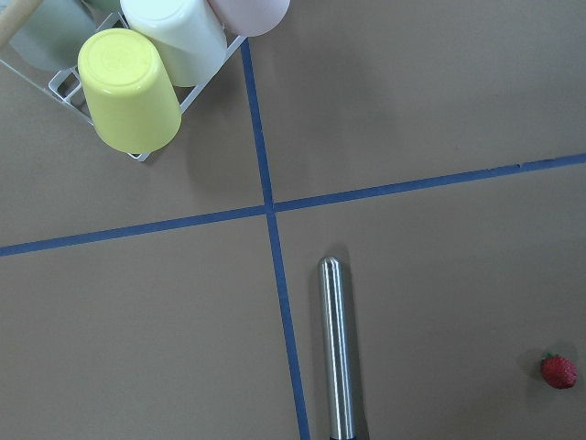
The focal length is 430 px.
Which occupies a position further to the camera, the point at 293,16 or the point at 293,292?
the point at 293,16

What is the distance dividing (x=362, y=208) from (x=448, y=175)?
97 millimetres

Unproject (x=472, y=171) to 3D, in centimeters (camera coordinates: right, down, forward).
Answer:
(18.8, -5.3, 44.8)

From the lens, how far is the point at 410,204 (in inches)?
17.59

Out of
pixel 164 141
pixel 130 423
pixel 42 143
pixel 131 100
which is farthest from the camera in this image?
pixel 42 143

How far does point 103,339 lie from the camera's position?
44.2cm

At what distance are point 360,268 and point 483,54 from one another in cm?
26.8

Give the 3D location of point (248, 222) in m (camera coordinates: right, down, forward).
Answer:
(-0.047, 0.000, 0.450)

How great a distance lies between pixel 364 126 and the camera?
45.6cm

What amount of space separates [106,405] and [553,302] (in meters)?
0.469

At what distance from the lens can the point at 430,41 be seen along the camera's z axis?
46.4 cm

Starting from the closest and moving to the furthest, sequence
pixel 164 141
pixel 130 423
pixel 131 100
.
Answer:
pixel 131 100 → pixel 164 141 → pixel 130 423

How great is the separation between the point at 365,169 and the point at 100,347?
0.334 m

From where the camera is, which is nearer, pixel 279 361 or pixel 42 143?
pixel 279 361

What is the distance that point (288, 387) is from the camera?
432mm

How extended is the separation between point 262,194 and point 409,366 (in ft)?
0.760

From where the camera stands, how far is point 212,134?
460 mm

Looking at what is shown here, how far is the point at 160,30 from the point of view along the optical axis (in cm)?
31.6

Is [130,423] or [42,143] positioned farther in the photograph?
[42,143]

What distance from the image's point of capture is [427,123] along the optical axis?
455mm

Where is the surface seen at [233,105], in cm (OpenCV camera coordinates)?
(-6.6, -12.7, 46.3)

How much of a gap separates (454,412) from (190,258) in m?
0.310

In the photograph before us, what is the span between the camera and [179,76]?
367mm
